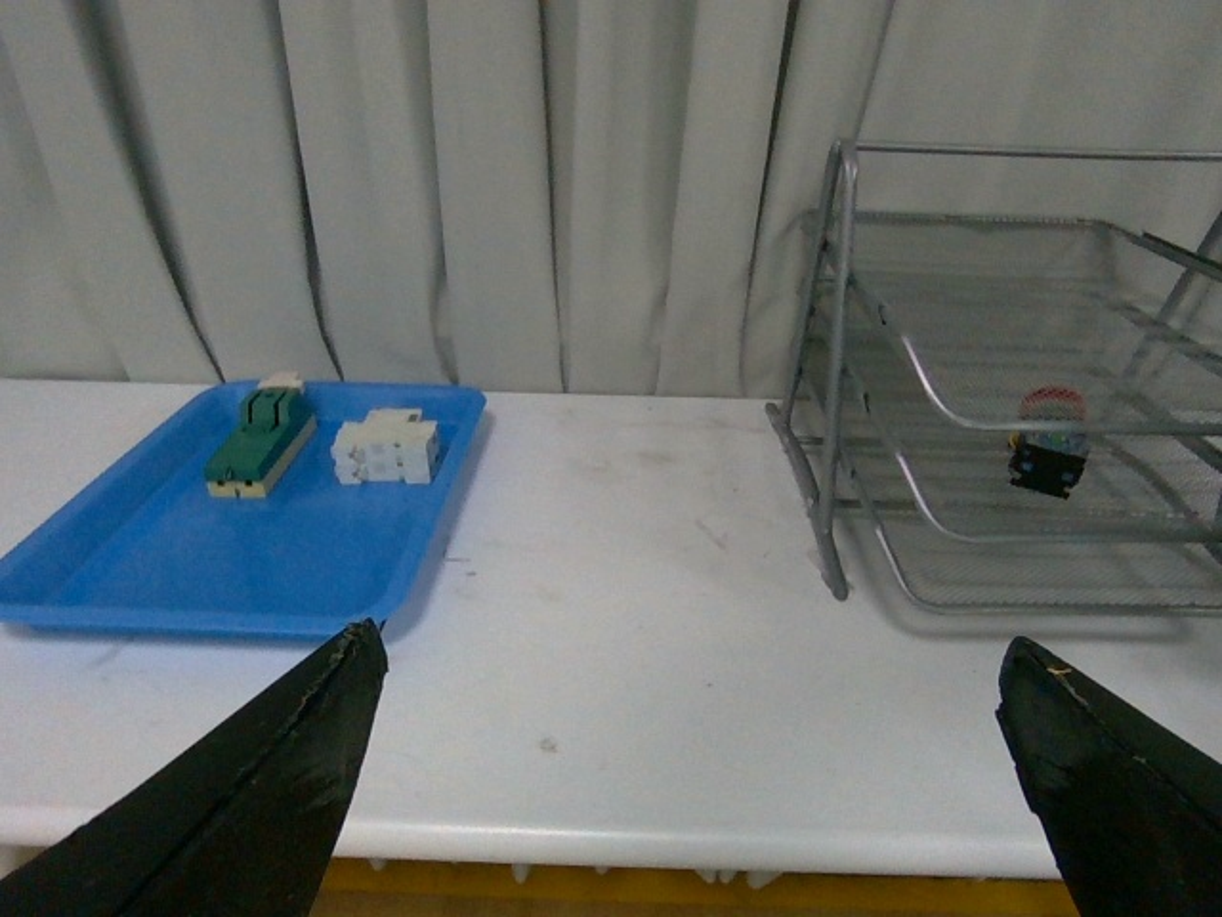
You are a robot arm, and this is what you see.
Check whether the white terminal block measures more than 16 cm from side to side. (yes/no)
No

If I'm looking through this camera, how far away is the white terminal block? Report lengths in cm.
60.6

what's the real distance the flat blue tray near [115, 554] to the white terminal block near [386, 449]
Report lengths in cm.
20.0

